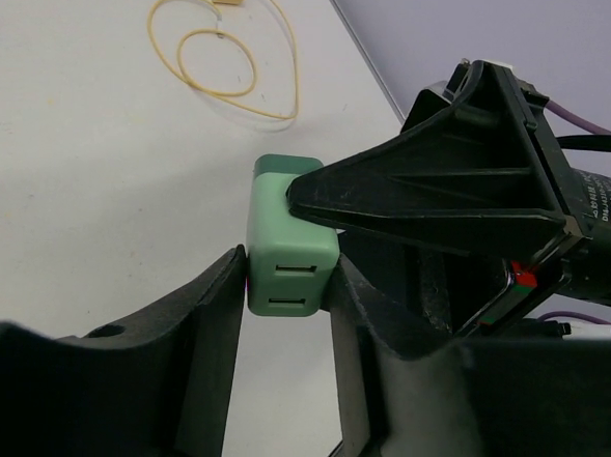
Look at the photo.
Distance from the claw tips to the green adapter seen at (292, 252) is estimated at 27 mm.
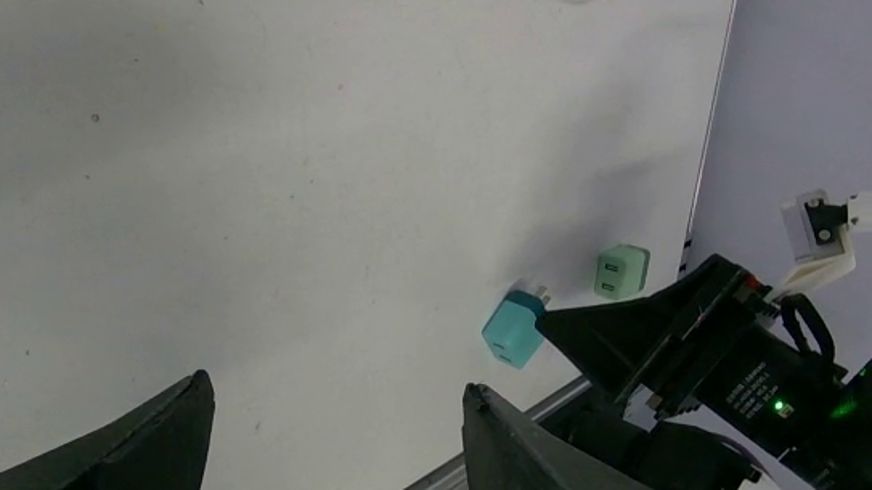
Distance from the claw tips to the teal plug seen at (513, 338) is estimated at 330 mm.
